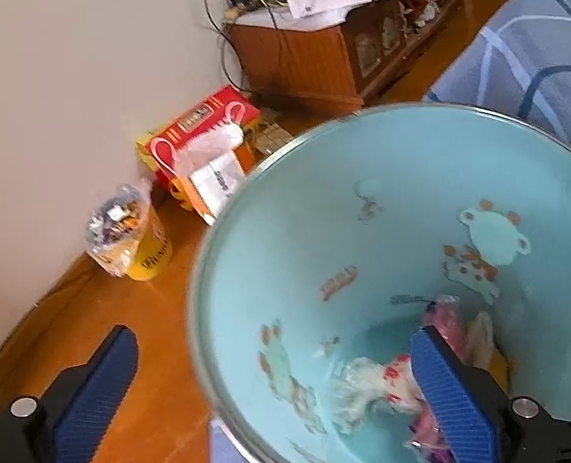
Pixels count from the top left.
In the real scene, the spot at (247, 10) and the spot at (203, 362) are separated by 1356 millimeters, point to point.
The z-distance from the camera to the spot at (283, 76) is 1297 millimeters.
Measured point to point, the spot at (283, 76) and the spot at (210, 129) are 422 millimeters apart.
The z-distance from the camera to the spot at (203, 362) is 147 millimeters.
